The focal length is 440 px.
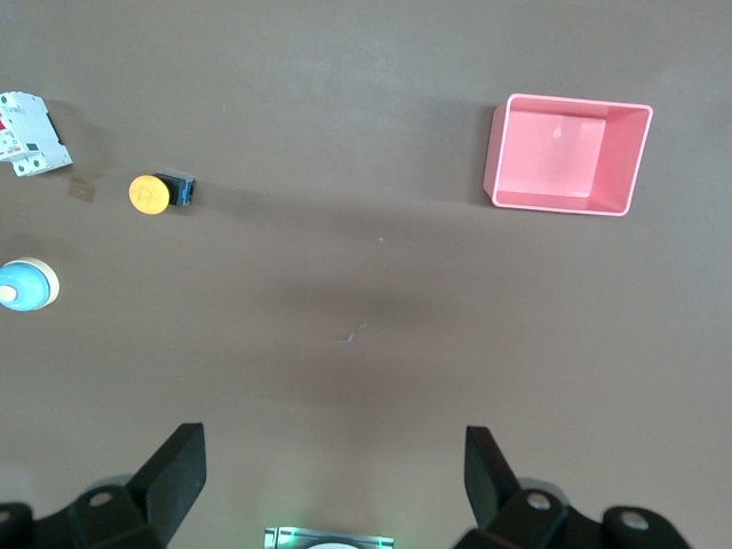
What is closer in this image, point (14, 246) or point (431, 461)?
point (14, 246)

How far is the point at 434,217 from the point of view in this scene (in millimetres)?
528

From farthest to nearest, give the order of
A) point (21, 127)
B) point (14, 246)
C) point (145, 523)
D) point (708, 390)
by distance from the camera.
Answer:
point (708, 390) > point (14, 246) > point (21, 127) > point (145, 523)

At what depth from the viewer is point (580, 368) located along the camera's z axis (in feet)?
1.94

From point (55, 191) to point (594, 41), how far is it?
0.63 m

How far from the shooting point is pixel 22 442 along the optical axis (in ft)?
2.02

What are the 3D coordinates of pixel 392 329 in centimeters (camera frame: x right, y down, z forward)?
(3.1, 6.9, 57.1)

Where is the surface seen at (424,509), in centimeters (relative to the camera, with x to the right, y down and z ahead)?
(8.4, 35.0, 66.0)

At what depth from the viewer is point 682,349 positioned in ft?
1.92

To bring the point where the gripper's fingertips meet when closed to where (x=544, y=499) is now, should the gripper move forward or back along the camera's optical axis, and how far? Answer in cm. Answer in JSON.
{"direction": "back", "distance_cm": 6.0}

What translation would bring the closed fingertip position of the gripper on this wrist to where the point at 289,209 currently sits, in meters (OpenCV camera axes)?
(-0.082, -0.138, 0.358)

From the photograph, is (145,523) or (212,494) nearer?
(145,523)

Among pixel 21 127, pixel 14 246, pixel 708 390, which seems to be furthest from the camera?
pixel 708 390

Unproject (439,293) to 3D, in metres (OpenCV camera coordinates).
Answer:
(0.089, 0.021, 0.556)

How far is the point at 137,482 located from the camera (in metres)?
0.11

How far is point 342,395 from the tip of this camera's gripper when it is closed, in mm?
447

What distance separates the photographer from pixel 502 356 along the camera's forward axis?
0.58 m

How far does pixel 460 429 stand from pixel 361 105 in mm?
445

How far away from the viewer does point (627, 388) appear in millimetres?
602

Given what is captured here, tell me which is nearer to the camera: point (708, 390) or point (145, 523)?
point (145, 523)

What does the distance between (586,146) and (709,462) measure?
1.667 feet

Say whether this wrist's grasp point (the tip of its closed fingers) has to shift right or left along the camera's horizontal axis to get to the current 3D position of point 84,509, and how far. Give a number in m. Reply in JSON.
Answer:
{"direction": "left", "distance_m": 0.055}

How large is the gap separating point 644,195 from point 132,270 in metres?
0.63

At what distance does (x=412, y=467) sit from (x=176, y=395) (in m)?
0.34

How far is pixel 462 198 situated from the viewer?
20.52 inches

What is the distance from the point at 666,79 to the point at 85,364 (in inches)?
30.91

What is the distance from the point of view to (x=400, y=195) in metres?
0.52
